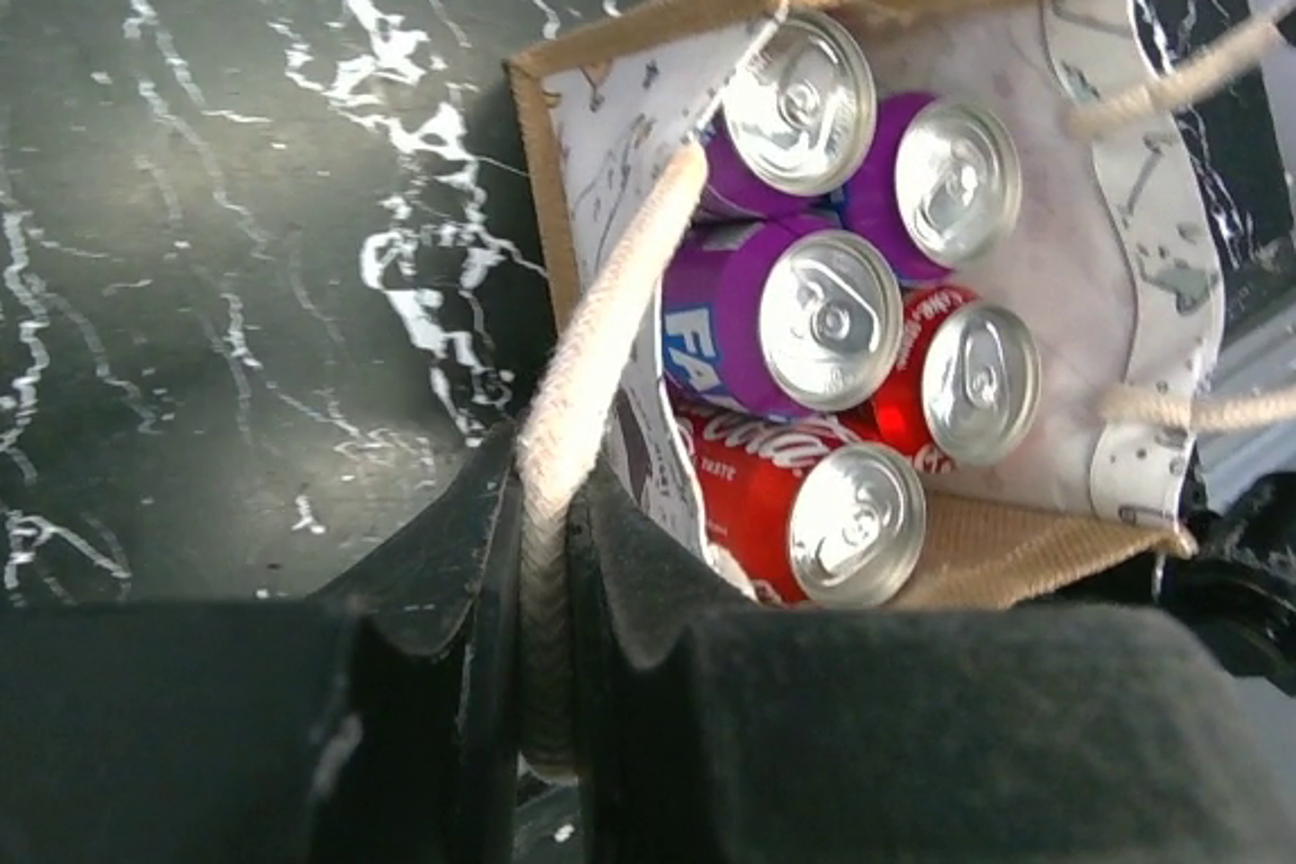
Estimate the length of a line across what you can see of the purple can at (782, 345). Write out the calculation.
Actual span ≈ 5.9 cm
Edge pixels: (782, 222), (782, 418)
Span in the image = 418 - 222 = 196 px
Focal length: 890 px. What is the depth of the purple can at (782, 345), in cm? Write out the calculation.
Distance = focal length · actual span / span in the image = 890 · 5.9 / 196 = 26.8 cm
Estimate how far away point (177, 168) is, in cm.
29.8
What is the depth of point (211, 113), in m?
0.301
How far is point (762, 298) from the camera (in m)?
0.250
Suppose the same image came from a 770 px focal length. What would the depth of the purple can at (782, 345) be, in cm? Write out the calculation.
Distance = focal length · actual span / span in the image = 770 · 5.9 / 196 = 23.2 cm
